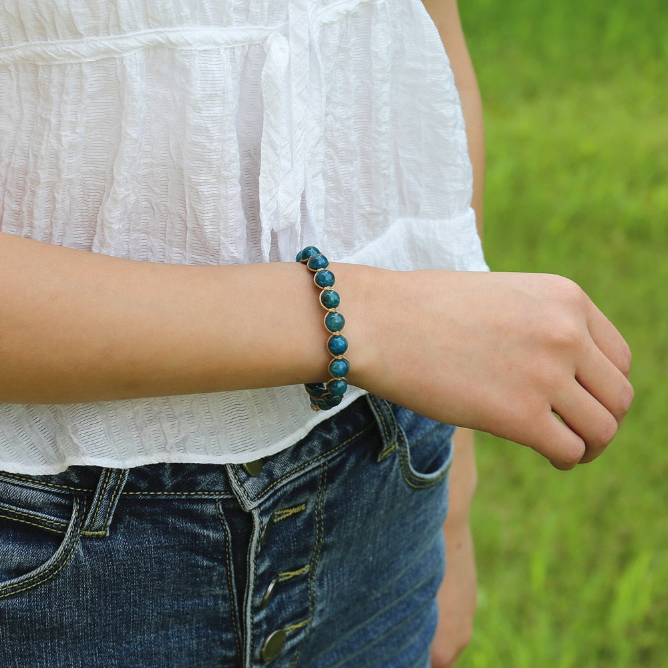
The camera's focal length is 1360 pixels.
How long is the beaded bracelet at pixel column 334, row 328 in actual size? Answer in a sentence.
The longest visible dimension of the beaded bracelet at pixel column 334, row 328 is 2.6 inches.
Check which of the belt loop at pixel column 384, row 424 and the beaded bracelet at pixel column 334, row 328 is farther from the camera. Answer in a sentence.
Of the belt loop at pixel column 384, row 424 and the beaded bracelet at pixel column 334, row 328, the one farther from the camera is the belt loop.
